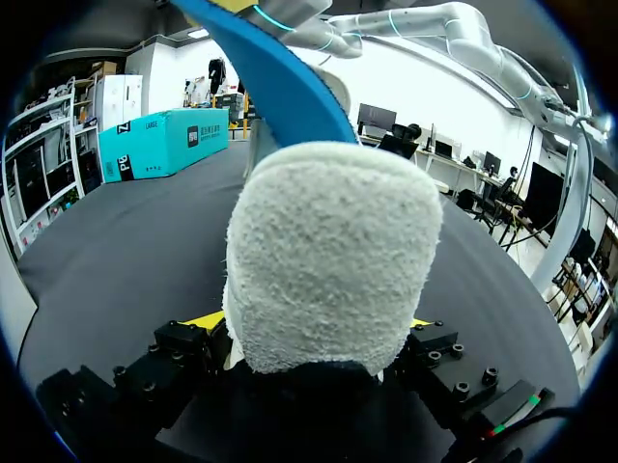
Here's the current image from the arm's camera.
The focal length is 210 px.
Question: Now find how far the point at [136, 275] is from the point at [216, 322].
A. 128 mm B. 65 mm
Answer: A. 128 mm

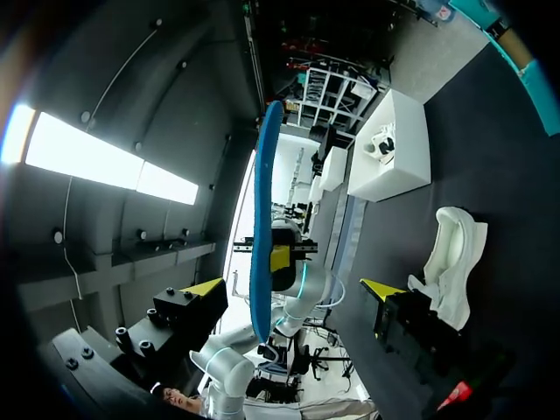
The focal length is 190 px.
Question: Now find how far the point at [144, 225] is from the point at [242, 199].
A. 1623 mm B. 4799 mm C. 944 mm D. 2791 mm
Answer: D. 2791 mm

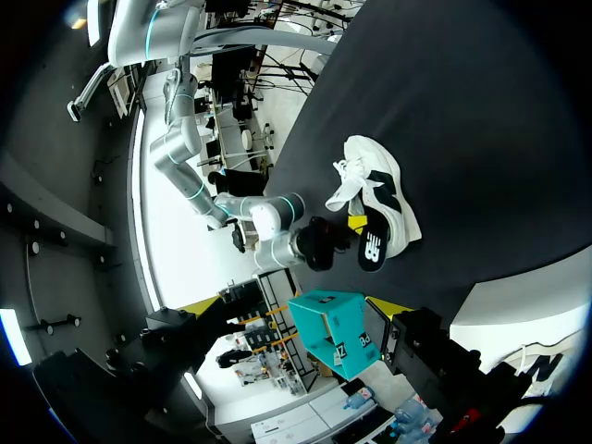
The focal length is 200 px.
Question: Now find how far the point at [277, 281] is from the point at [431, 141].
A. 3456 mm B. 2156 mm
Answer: A. 3456 mm

